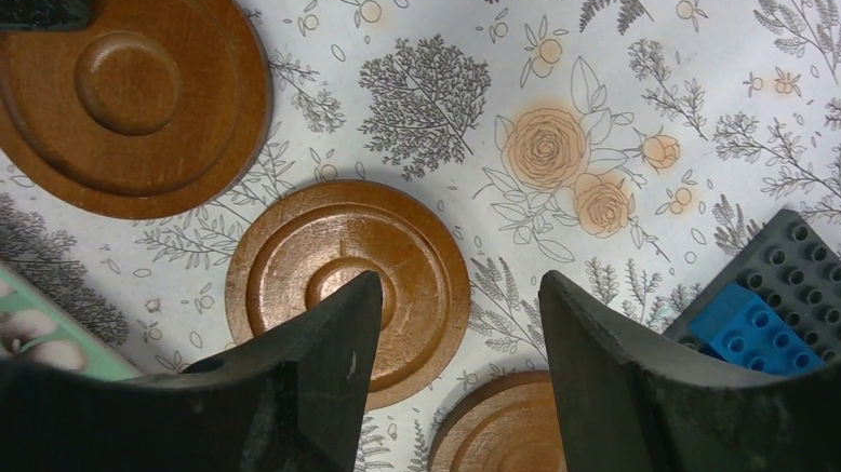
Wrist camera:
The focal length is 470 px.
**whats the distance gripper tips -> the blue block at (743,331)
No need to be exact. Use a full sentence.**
The blue block at (743,331) sits 15 centimeters from the gripper's fingertips.

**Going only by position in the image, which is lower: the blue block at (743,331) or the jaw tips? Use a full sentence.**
In the image, the blue block at (743,331) appears lower than the jaw tips.

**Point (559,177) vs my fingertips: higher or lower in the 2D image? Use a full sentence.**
Point (559,177) is higher in the 2D image.

